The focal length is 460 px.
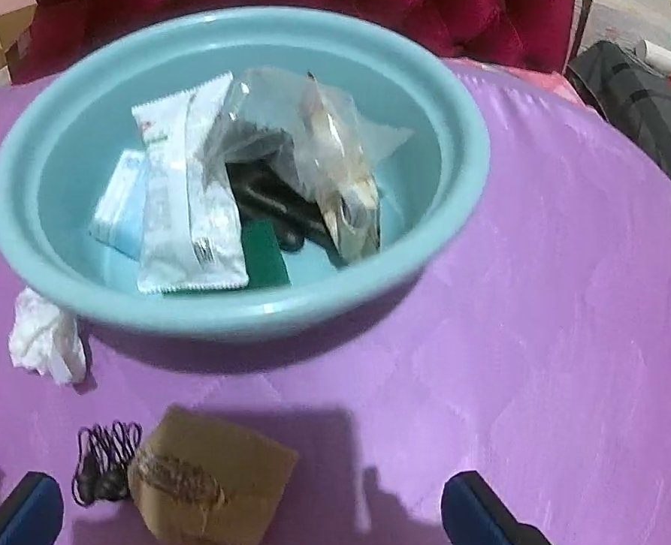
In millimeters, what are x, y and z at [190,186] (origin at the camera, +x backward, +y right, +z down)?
(-248, -80, -50)

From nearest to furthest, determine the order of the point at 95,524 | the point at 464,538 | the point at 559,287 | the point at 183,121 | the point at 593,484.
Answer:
the point at 464,538 → the point at 95,524 → the point at 593,484 → the point at 183,121 → the point at 559,287

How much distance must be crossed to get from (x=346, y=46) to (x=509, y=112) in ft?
0.579

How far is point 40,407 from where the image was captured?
0.217 metres

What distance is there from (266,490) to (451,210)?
141 mm

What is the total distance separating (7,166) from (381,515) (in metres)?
0.270

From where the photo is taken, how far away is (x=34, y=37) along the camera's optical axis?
801mm

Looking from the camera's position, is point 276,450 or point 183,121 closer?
point 276,450

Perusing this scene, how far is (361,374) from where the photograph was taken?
0.244 meters

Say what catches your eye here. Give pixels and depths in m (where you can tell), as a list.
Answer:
- white sachet (189, 205): 0.249 m
- clear bag (309, 152)
- brown paper package (216, 494): 0.172 m

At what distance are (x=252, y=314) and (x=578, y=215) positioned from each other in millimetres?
279

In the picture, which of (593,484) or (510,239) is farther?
(510,239)

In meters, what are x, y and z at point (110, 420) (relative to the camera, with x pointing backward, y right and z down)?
(-0.219, -0.120, 0.078)

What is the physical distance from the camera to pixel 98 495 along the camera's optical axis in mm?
184

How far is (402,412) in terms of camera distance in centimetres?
23.2

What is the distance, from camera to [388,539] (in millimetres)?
193

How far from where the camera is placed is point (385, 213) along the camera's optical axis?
30.5cm

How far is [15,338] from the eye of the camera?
20.8 centimetres
